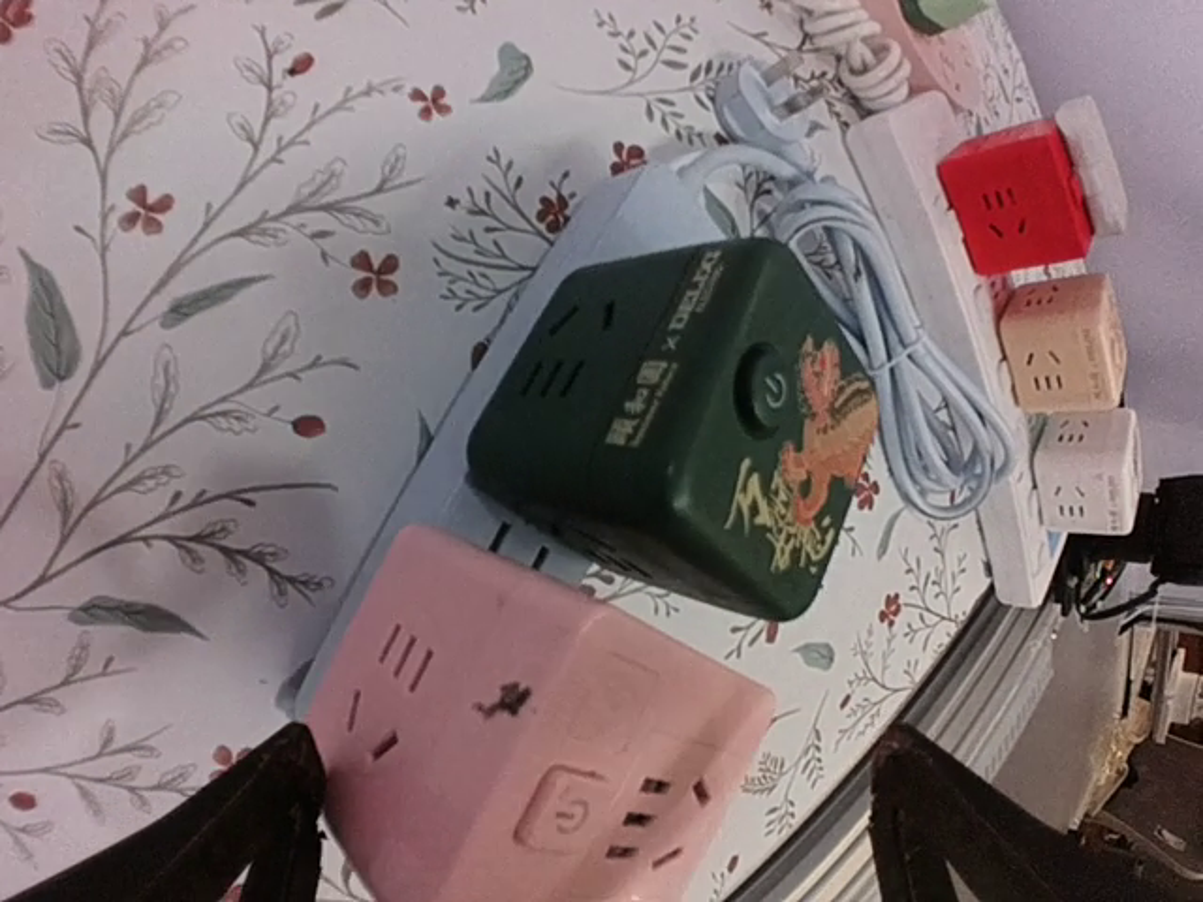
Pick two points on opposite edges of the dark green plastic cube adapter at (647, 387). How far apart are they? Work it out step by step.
Actual size ≈ 7.1 cm
Edge pixels: (529, 340), (859, 472)
Size in the image = √((859 - 529)² + (472 - 340)²) = 355 px
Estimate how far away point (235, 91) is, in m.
0.13
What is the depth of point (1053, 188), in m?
0.22
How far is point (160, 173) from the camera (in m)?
0.12
